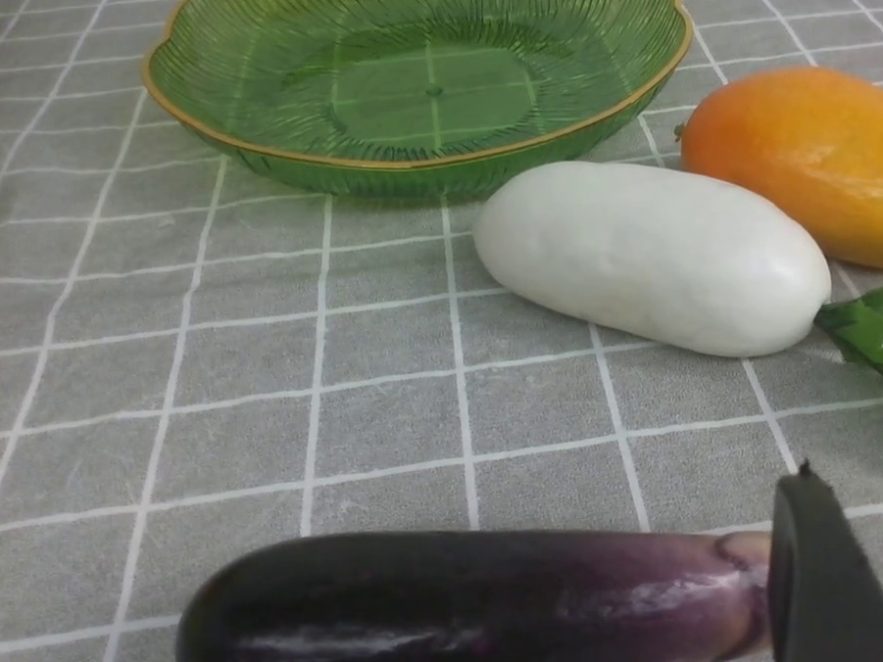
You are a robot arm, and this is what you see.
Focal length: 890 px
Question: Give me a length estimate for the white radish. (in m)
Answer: The actual length of the white radish is close to 0.119 meters.

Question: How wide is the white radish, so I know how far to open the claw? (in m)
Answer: In reality, the white radish is 0.056 meters wide.

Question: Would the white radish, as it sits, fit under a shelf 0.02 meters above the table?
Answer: no

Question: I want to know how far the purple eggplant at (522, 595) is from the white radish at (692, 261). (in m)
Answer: The distance of the purple eggplant at (522, 595) from the white radish at (692, 261) is about 0.124 meters.

